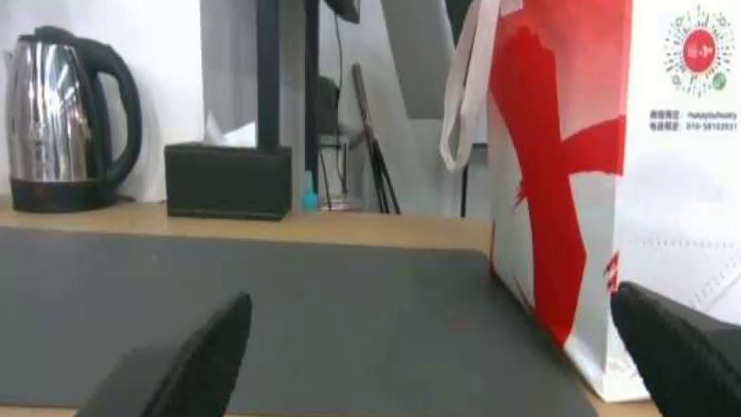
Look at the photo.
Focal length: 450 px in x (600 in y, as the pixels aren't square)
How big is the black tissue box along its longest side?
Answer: about 21.7 cm
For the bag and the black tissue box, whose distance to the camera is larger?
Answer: the black tissue box
